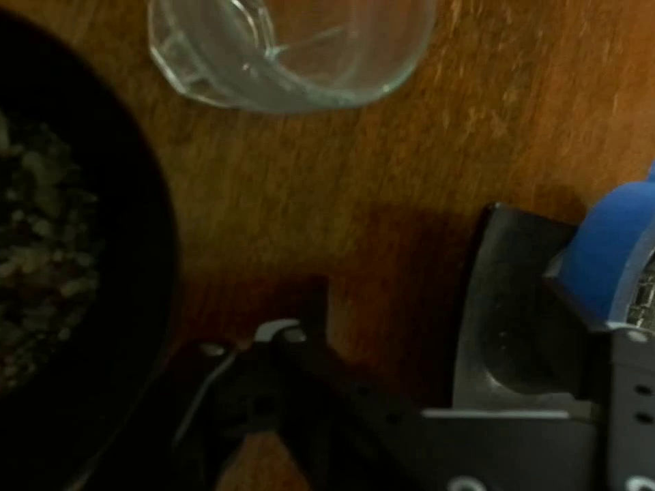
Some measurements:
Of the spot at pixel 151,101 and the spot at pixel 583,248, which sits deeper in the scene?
The spot at pixel 583,248, by depth.

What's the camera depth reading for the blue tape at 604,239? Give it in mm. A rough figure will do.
About 201 millimetres from the camera.

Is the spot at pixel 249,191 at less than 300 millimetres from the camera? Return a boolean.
true

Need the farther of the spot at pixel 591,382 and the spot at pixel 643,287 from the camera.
The spot at pixel 643,287.

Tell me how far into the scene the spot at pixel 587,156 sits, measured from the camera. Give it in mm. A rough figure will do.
The camera is 242 millimetres from the spot at pixel 587,156.

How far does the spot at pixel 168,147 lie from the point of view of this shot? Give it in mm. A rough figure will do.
The spot at pixel 168,147 sits about 136 millimetres away.

